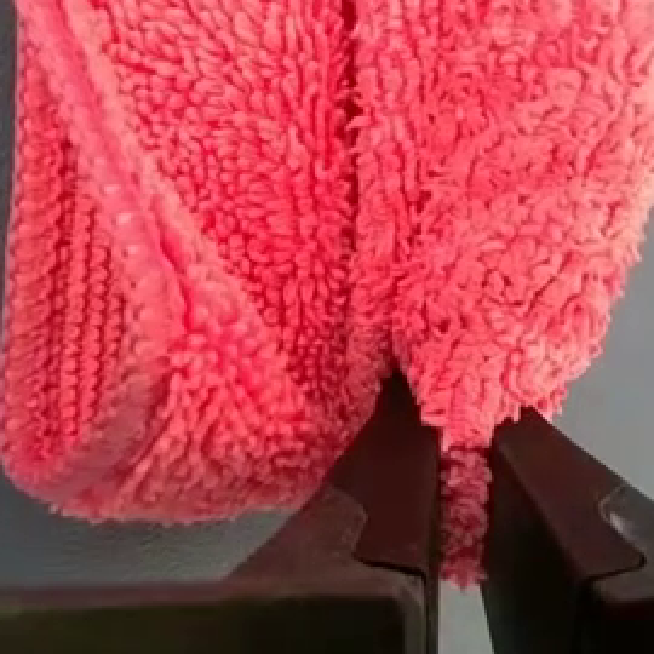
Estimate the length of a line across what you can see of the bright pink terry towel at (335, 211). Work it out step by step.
Real size ≈ 7.1 cm
Edge pixels: (13, 211), (647, 211)
Size in pixels = 647 - 13 = 634 px
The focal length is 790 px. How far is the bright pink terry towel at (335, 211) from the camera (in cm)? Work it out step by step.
Distance = focal length × real size / size in pixels = 790 × 7.1 / 634 = 8.8 cm
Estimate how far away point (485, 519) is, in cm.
8.9
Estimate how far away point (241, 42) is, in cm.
9.0
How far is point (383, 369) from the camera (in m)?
0.100
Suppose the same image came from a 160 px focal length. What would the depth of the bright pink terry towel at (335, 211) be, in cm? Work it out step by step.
Distance = focal length × real size / size in pixels = 160 × 7.1 / 634 = 1.8 cm
